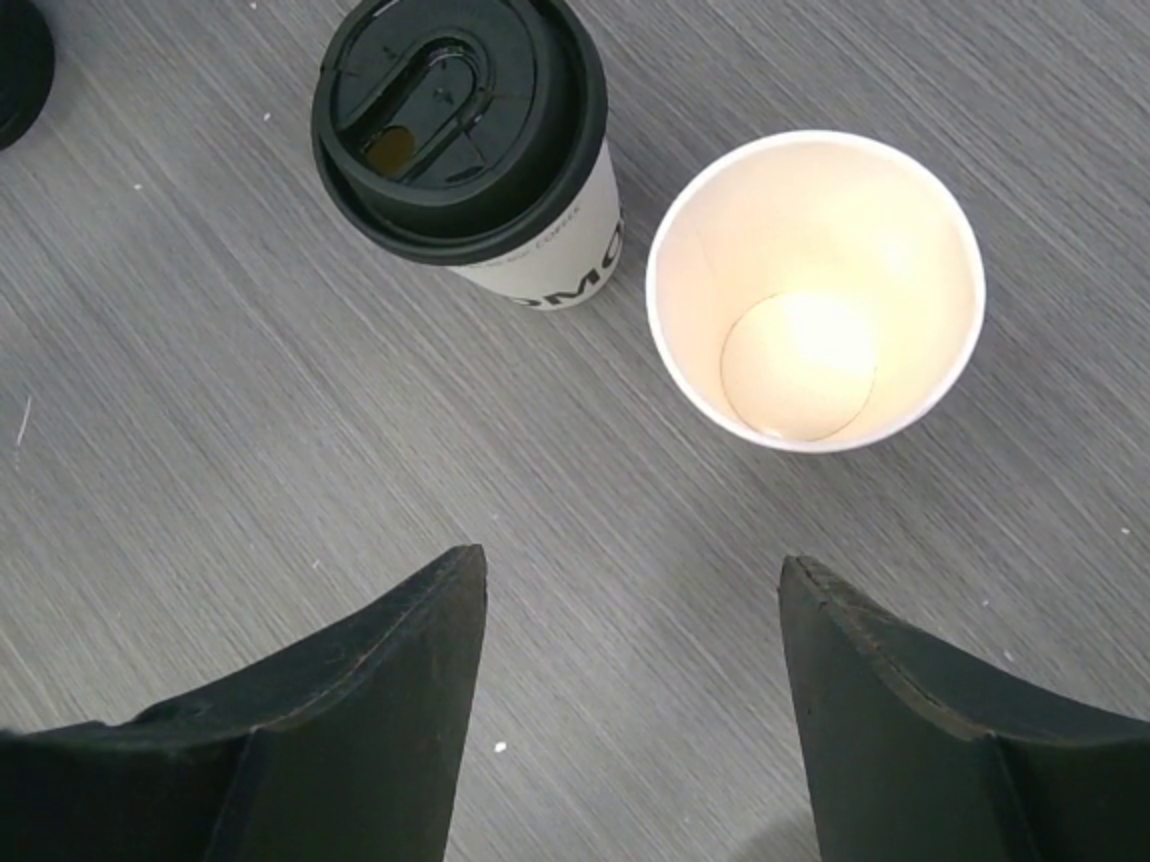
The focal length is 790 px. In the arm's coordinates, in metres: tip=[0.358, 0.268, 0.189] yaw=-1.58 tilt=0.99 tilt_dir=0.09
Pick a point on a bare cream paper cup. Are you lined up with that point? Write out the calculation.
Bare cream paper cup: pixel (815, 285)
Where the gripper would land if it went straight down: (697, 568)
Offset right in the picture ≈ 0.047 m
Offset up in the picture ≈ 0.110 m
Picture right, in the arm's axes = (cos(yaw), sin(yaw)) = (cos(-1.58), sin(-1.58)) = (-0.009, -1.000)
Picture up, in the arm's axes = (-sin(yaw), cos(yaw)) = (1.000, -0.009)
Move = offset right · picture right + offset up · picture up = 0.047 · (-0.009, -1.000) + 0.110 · (1.000, -0.009) = (0.110, -0.048) m
New position = tip + move = (0.358, 0.268) + (0.110, -0.048) = (0.468, 0.220) m
Length of the move = √(0.110² + (-0.048)²) = 0.120 m
Lined up (within 0.02 m)? 0.120 ≥ 0.02, so no
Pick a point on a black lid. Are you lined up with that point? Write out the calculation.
Black lid: pixel (447, 99)
Where the gripper would land if it went straight down: (697, 568)
Offset right in the picture ≈ -0.062 m
Offset up in the picture ≈ 0.130 m
Picture right, in the arm's axes = (cos(yaw), sin(yaw)) = (cos(-1.58), sin(-1.58)) = (-0.009, -1.000)
Picture up, in the arm's axes = (-sin(yaw), cos(yaw)) = (1.000, -0.009)
Move = offset right · picture right + offset up · picture up = -0.062 · (-0.009, -1.000) + 0.130 · (1.000, -0.009) = (0.131, 0.061) m
New position = tip + move = (0.358, 0.268) + (0.131, 0.061) = (0.489, 0.329) m
Length of the move = √(0.131² + 0.061²) = 0.145 m
Lined up (within 0.02 m)? 0.145 ≥ 0.02, so no
